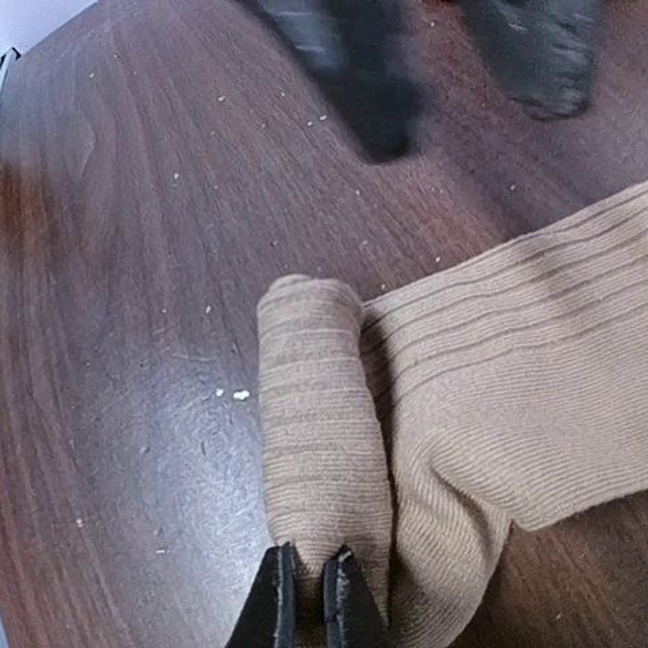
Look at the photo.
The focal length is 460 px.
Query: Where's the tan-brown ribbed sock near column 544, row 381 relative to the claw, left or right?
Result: right
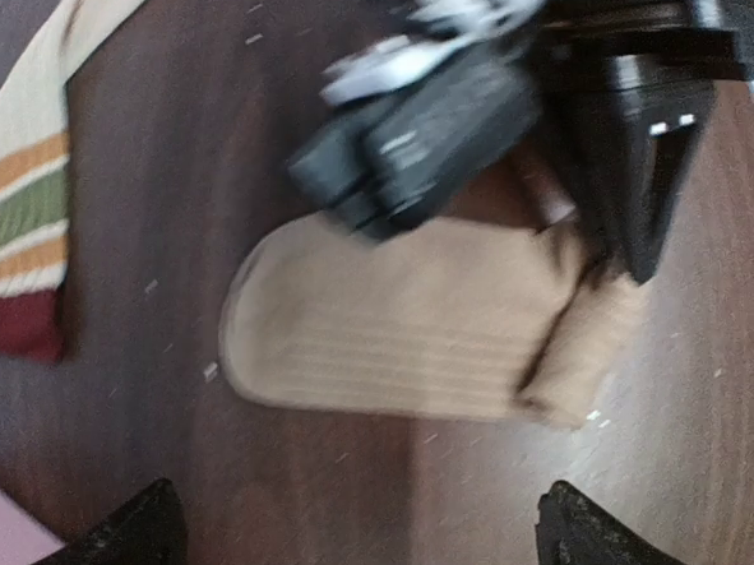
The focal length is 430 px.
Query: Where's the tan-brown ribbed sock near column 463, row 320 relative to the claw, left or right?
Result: right
